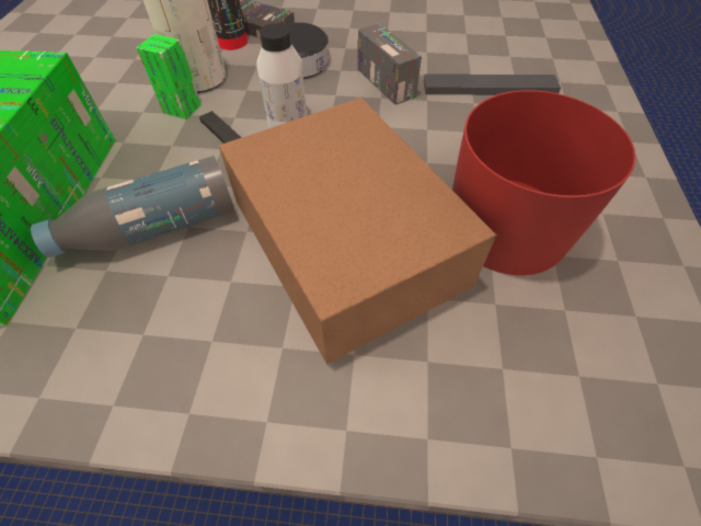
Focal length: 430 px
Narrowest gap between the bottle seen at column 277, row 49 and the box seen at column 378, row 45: 10.2 cm
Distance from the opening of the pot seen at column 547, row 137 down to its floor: 9.4 cm
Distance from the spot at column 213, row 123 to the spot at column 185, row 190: 15.3 cm
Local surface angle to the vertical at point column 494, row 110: 2 degrees
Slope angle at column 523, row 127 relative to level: 87 degrees
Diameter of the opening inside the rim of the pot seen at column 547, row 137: 12.0 cm
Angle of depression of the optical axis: 55 degrees
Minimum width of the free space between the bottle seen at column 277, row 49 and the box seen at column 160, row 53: 8.8 cm
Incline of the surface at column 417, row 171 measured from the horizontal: 0 degrees
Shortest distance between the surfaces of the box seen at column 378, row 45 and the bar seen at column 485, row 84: 1.4 cm
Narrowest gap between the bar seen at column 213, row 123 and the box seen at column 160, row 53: 1.7 cm
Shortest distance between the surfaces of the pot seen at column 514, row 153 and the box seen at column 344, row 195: 1.0 cm
